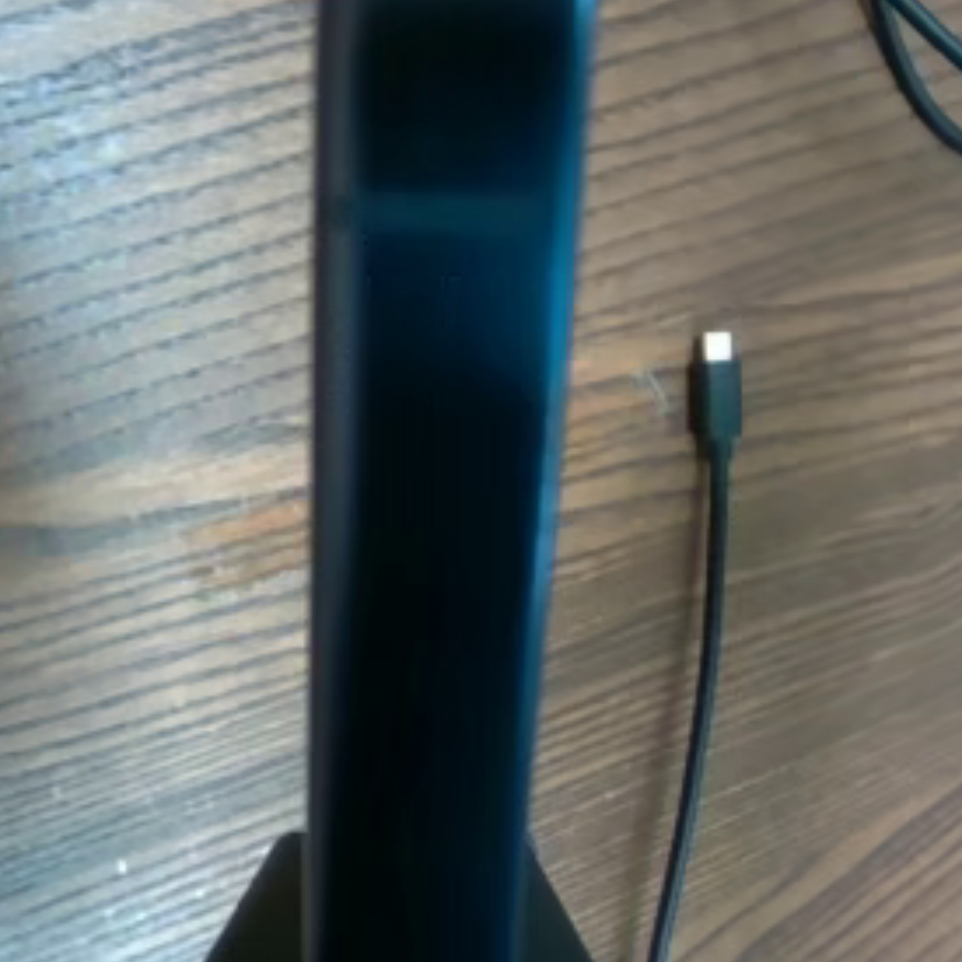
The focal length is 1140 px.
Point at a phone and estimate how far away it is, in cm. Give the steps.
Position in the image: (442, 383)
Opposite edges: (313, 482), (554, 488)
Size in pixels = √((554 - 313)² + (488 - 482)²) = 241 px
Physical size ≈ 1.0 cm
Distance from the camera = focal length × physical size / size in pixels = 1140 × 1.0 / 241 = 4.7 cm
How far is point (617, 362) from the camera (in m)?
0.283
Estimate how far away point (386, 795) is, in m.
0.053
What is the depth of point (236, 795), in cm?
25.1
